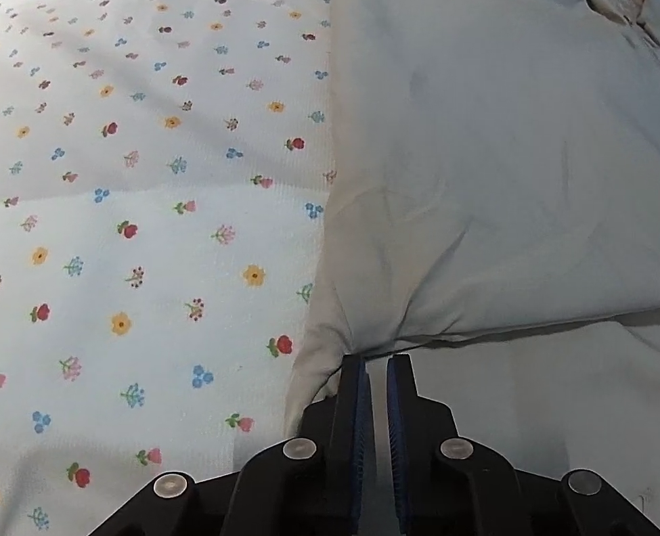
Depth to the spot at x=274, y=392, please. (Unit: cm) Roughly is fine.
Looks like 12 centimeters.

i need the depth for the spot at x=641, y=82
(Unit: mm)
Roughly 235 millimeters.

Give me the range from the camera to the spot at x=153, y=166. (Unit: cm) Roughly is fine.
It's roughly 15 centimeters from the lens.

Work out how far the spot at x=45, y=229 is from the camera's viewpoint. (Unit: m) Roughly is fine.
About 0.13 meters from the camera.

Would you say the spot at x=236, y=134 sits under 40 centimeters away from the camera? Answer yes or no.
Yes

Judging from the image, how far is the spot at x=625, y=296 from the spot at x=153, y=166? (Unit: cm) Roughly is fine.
Estimated: 19 centimeters.

